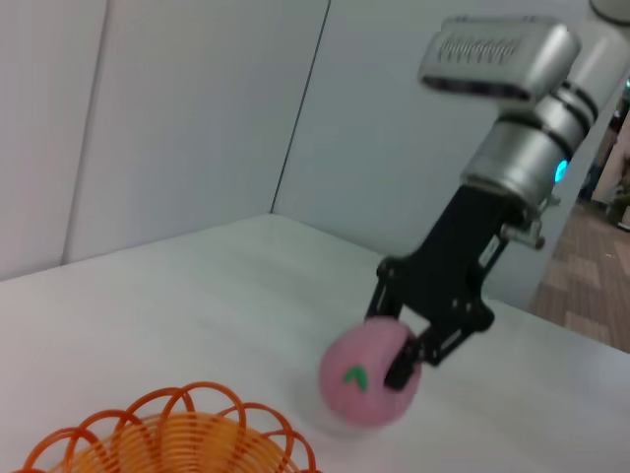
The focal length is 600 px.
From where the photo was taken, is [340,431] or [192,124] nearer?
[340,431]

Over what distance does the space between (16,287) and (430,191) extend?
53.8 cm

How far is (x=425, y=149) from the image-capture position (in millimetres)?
813

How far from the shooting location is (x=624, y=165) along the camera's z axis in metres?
4.820

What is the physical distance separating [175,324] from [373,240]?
16.91 inches

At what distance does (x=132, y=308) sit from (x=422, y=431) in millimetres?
247

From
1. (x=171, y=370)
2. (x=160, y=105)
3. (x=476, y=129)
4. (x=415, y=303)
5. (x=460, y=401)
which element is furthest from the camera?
(x=476, y=129)

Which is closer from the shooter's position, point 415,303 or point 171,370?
point 415,303

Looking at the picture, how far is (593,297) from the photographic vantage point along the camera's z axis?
10.088ft

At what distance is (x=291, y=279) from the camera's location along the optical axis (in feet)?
2.147

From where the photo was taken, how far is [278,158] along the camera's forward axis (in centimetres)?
84.5

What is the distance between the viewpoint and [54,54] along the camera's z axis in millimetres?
442

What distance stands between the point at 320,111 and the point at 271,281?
31.4 cm

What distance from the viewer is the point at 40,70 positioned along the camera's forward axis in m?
0.437

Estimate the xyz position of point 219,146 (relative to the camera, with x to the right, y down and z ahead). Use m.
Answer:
(-0.103, -0.107, 0.693)

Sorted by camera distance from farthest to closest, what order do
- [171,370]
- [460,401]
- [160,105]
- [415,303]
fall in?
1. [160,105]
2. [460,401]
3. [171,370]
4. [415,303]

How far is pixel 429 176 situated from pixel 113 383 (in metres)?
0.548

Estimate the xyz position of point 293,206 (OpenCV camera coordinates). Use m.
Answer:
(-0.022, -0.049, 0.885)

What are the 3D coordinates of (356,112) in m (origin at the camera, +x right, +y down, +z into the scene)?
(0.067, -0.175, 0.831)

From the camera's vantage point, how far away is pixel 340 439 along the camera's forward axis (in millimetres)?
402

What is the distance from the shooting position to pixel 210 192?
0.713 metres

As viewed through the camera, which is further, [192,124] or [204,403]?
[192,124]

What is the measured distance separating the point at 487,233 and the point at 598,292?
10.420 feet
